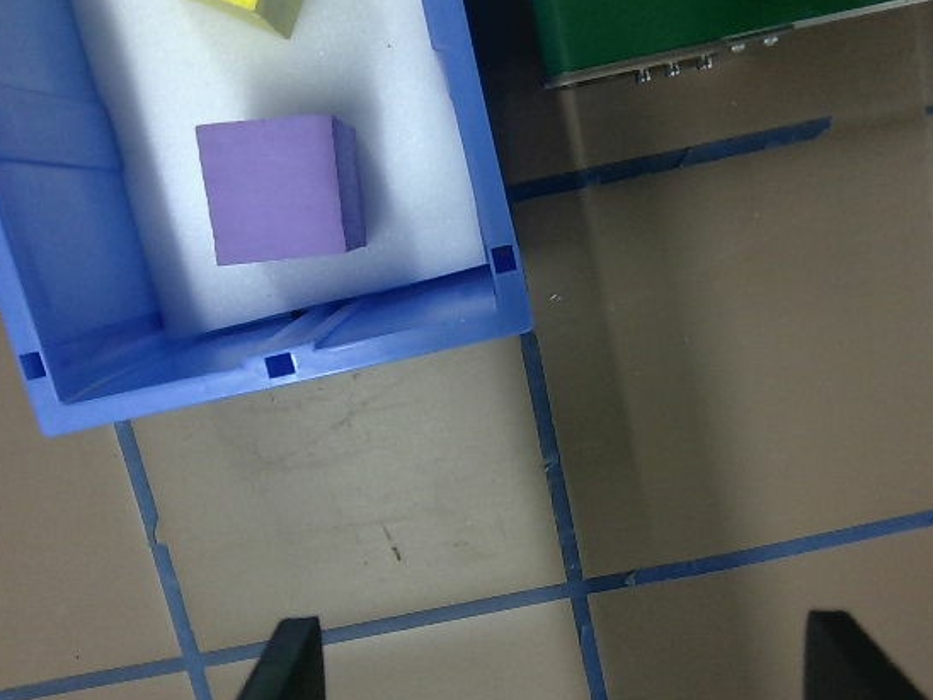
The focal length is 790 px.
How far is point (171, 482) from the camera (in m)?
0.461
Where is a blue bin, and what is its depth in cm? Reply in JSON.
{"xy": [33, 140], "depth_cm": 32.4}
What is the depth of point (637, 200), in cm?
42.9
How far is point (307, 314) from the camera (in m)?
0.404
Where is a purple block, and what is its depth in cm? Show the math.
Pixel: (281, 183)
Edges: (274, 119), (289, 258)
Apparent size = √((289 − 274)² + (258 − 119)²) = 140 px
True size ≈ 5.8 cm
Depth = focal length × true size / apparent size = 790 × 5.8 / 140 = 32.7 cm
